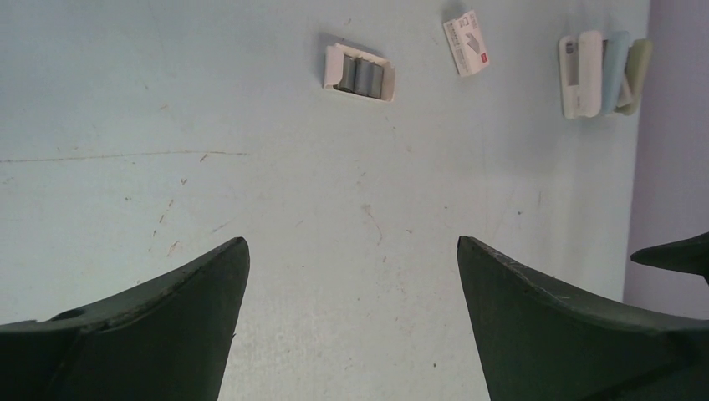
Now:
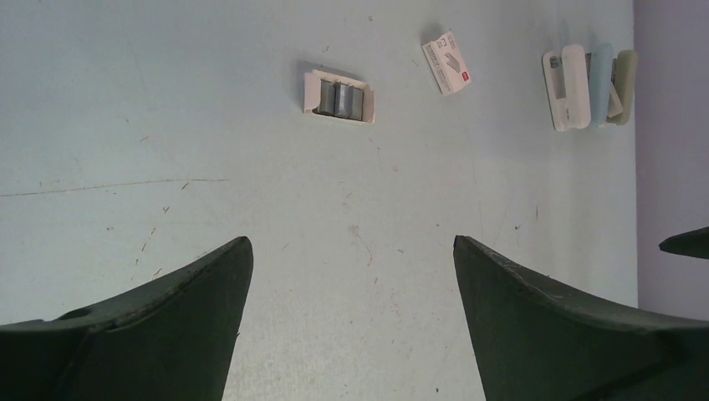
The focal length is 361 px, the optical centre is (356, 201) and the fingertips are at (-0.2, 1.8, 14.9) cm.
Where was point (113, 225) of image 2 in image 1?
[131, 195]
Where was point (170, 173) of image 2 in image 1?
[189, 144]
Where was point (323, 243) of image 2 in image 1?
[336, 221]
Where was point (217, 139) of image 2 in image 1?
[237, 111]
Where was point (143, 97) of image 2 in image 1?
[163, 63]
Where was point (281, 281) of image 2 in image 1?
[294, 257]
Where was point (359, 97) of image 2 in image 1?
[378, 74]
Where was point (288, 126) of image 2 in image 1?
[307, 101]
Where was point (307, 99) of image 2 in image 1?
[328, 74]
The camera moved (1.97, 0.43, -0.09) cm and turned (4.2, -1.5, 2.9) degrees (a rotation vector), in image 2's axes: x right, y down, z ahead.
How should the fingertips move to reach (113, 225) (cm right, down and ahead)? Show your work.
Match in image 1: (131, 195)
Lens distortion: small
With the camera's turn undone = (131, 195) rotated by (-4.2, 1.5, -2.9) degrees = (144, 232)
Shift in x = 144 - 113 = 31 px
Pixels from centre = 144 - 356 = -212 px
Depth = (focal length * move right - pixels from centre * move ahead) / shift = (361 * 1.97 - (-212) * (-0.09)) / 31 = (711.17 - 19.08) / 31 = 692.09 / 31 = 22.3 cm
Right of the camera ≈ -15.2 cm
Down from the camera ≈ 1.5 cm
From the fingertips = (right, down, depth) - fingertips = (-15.2, 1.5, 22.3) - (-0.2, 1.8, 14.9) = (-15.0, -0.3, 7.4) cm
Between the fingers? no
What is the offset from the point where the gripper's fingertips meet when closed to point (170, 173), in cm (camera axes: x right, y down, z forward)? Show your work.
Match in image 1: (189, 144)
Lens distortion: small
With the camera's turn undone = (189, 144) rotated by (-4.2, 1.5, -2.9) degrees = (200, 179)
Shift in x = 200 - 170 = 30 px
Pixels from centre = 200 - 356 = -156 px
Depth = (focal length * move right - pixels from centre * move ahead) / shift = (361 * 1.97 - (-156) * (-0.09)) / 30 = (711.17 - 14.04) / 30 = 697.13 / 30 = 23.2 cm
Right of the camera = (x - centre x) * depth / focal length = (170 - 356) * 23.2 / 361 = -12.0 cm
Down from the camera = (y - centre y) * depth / focal length = (173 - 201) * 23.2 / 361 = -1.8 cm
From the fingertips = (right, down, depth) - fingertips = (-12.0, -1.8, 23.2) - (-0.2, 1.8, 14.9) = (-11.8, -3.6, 8.3) cm
Between the fingers? no
